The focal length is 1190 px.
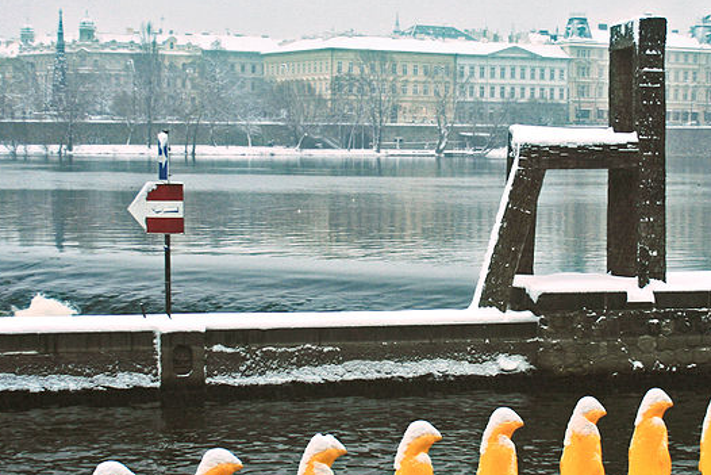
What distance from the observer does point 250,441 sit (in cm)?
1299

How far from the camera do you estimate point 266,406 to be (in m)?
14.5

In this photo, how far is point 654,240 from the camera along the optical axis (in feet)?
52.3

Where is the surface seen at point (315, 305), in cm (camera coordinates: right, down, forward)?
(-70, 120, 2133)

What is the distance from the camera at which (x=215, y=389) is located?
48.4 ft

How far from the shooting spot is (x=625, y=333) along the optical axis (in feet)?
51.4

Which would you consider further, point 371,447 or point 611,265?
point 611,265

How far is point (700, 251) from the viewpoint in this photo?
99.4ft

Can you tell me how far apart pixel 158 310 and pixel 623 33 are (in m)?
9.08

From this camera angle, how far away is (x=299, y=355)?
14.9m

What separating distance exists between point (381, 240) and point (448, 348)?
18.0 metres

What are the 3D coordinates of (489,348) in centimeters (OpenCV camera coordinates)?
(174, 143, 1534)

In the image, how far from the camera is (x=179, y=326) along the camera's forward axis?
14789mm

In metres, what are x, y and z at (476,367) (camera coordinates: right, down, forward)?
(1.56, 1.67, 15.29)

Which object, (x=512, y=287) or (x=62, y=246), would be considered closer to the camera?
(x=512, y=287)

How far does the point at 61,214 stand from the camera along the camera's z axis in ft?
136

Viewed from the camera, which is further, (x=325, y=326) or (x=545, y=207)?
(x=545, y=207)

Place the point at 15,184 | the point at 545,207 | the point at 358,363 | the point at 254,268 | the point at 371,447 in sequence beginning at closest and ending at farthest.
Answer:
the point at 371,447
the point at 358,363
the point at 254,268
the point at 545,207
the point at 15,184

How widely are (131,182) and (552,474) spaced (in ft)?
183

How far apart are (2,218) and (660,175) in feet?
92.4

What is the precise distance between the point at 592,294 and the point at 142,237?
20.1 m

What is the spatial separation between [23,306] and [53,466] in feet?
32.2

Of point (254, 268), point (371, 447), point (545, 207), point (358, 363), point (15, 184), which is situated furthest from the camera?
point (15, 184)
